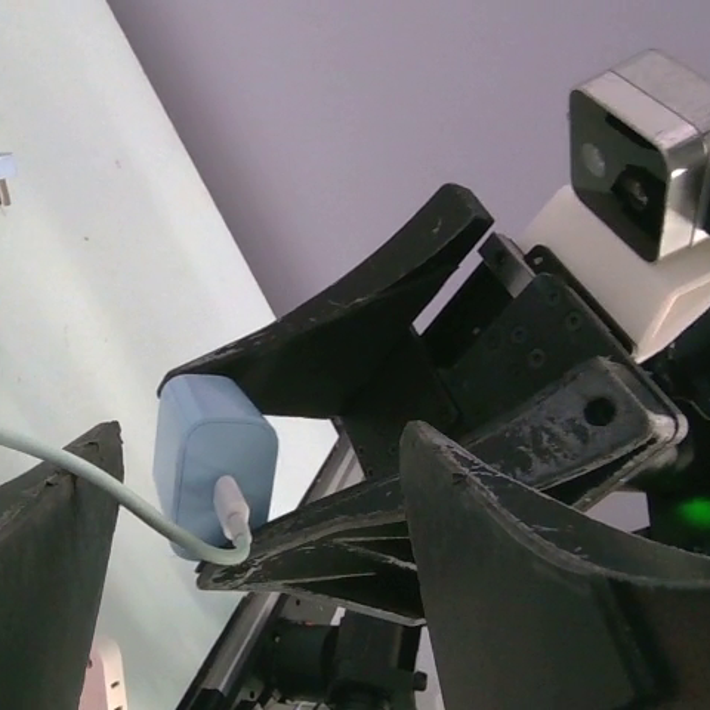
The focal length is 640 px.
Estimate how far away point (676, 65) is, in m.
0.159
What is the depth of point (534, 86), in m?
0.547
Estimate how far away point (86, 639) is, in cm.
11.9
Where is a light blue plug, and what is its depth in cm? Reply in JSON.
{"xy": [216, 435], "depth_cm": 16.7}
